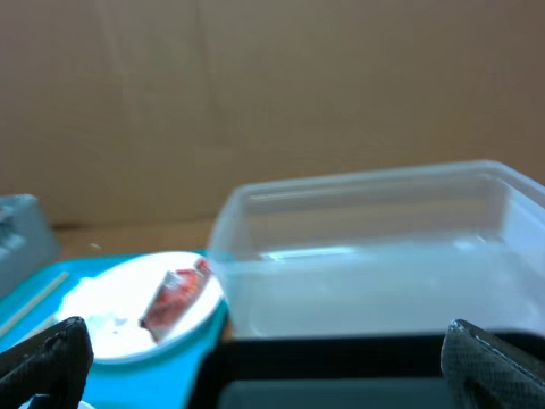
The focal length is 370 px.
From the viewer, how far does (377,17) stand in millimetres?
516

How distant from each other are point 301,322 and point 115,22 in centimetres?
51.3

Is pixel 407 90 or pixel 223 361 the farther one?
pixel 407 90

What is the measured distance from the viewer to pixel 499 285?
0.959 feet

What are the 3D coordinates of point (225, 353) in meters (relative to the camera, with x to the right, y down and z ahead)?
(-0.040, 0.127, 0.313)

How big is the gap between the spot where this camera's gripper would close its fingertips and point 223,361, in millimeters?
244

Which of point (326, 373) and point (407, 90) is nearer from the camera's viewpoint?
point (326, 373)

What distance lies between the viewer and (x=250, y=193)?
0.466m

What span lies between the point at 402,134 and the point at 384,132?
29 mm

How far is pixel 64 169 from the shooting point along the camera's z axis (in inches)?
25.96

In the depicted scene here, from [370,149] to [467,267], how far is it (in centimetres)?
33.8

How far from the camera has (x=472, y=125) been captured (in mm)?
565

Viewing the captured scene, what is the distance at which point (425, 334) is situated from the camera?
290mm

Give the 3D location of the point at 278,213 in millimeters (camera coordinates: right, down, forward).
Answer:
(8, 11, 481)

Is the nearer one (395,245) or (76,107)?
(395,245)

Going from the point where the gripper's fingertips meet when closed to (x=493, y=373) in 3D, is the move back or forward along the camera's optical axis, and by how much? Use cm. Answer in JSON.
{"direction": "back", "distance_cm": 2.0}

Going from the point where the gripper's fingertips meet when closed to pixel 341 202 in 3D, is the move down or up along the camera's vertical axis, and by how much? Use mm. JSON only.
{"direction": "up", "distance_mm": 37}

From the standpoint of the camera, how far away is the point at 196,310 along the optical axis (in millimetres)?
405

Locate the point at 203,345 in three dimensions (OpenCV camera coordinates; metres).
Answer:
(-0.069, 0.142, 0.368)

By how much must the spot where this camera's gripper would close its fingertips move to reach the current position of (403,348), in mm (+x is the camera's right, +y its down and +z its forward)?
(106, 80, 199)

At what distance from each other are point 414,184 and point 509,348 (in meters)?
0.403

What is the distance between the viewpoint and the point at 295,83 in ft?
1.849

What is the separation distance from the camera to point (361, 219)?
0.480m

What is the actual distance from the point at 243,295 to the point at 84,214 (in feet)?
1.662

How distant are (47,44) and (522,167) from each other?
30.59 inches

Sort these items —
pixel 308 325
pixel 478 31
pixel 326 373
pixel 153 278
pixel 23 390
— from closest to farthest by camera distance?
pixel 23 390 → pixel 326 373 → pixel 308 325 → pixel 153 278 → pixel 478 31

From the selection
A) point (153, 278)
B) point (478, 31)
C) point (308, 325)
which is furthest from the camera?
point (478, 31)
